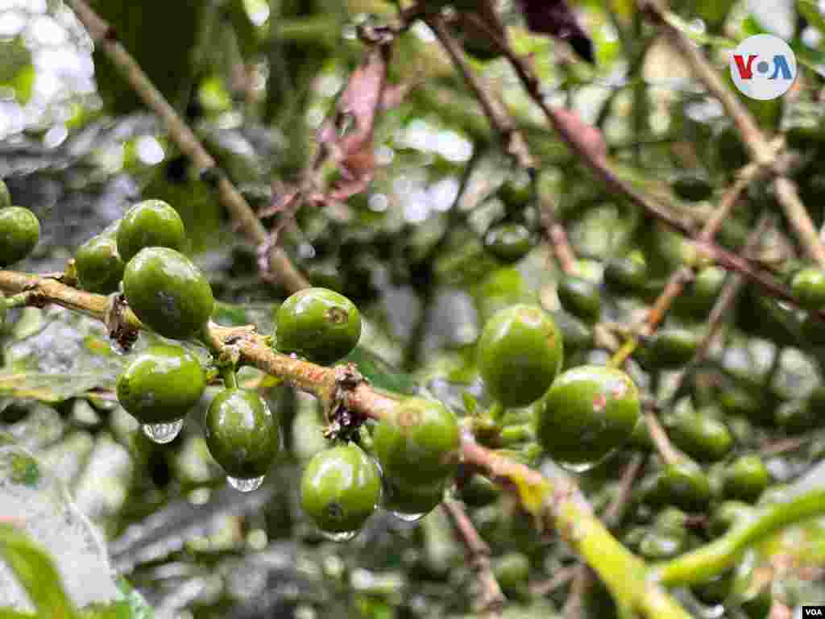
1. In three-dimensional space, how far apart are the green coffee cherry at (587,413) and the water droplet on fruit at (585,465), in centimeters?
0.9 cm
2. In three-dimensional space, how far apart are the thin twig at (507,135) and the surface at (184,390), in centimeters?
14.3 cm
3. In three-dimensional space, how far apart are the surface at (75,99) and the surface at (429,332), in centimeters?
12.7 cm
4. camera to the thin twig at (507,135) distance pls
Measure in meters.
0.314 m
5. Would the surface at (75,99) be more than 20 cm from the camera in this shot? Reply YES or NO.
YES
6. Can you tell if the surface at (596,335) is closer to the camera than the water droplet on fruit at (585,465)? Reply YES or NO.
NO
